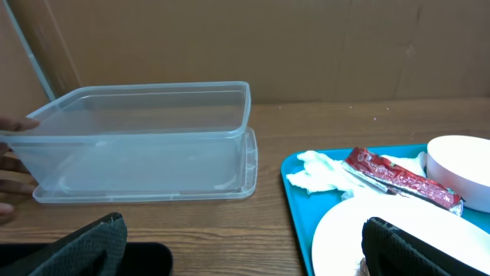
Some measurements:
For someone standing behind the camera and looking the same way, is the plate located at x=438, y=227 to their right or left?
Right.
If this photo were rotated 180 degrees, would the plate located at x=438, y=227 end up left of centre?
Yes.
